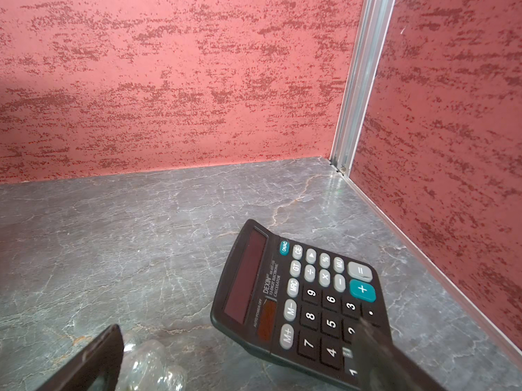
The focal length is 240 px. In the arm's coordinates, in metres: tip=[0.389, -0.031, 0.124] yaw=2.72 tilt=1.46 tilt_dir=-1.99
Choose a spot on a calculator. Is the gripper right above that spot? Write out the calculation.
Calculator: at (302, 301)
Spot straight below the gripper: below the image
Gap right in the image ~ 0.054 m
Gap up in the image ~ 0.079 m
Image right, in the arm's axes = (cos(yaw), sin(yaw)) = (cos(2.72), sin(2.72)) = (-0.912, 0.409)
Image up, in the arm's axes = (-sin(yaw), cos(yaw)) = (-0.409, -0.912)
Move = gap right * image right + gap up * image up = 0.054 * (-0.912, 0.409) + 0.079 * (-0.409, -0.912) = (-0.082, -0.050) m
Goal = tip + move = (0.389, -0.031) + (-0.082, -0.050) = (0.307, -0.081) m
Length of the move = sqrt((-0.082)**2 + (-0.050)**2) = 0.096 m
Lined up (within 0.02 m)? 0.096 >= 0.02, so no
